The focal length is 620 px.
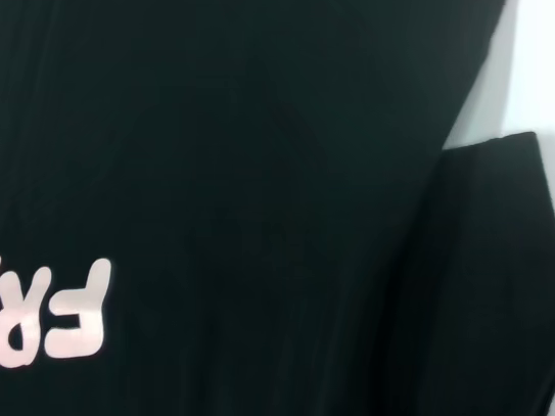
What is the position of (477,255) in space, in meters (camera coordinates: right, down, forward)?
(0.073, 0.017, 0.227)

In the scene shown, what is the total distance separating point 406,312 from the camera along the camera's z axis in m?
0.230

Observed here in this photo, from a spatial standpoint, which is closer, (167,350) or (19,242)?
(167,350)

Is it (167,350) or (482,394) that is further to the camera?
(167,350)

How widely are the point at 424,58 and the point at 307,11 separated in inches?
2.73

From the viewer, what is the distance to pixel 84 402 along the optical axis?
0.276 m

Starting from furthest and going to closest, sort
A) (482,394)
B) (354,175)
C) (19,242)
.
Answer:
1. (19,242)
2. (354,175)
3. (482,394)

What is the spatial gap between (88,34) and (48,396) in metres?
0.208

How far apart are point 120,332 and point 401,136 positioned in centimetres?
15.2

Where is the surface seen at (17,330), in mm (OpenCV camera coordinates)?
(-129, 61, 307)

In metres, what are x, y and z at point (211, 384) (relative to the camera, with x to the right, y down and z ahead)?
(-0.027, 0.073, 0.253)

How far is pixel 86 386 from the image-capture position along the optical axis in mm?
278

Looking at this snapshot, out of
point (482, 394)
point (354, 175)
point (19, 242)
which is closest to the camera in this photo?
point (482, 394)

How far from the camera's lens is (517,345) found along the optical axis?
210 millimetres

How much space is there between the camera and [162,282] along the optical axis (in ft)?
0.923

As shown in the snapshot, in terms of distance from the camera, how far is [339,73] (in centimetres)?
28.3

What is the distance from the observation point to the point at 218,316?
26.3 centimetres

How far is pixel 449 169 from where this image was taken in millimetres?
244

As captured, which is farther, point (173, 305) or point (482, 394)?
point (173, 305)

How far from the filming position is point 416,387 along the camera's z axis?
219 millimetres

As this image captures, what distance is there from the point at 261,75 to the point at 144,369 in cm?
14.8

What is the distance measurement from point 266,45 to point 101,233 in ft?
0.407
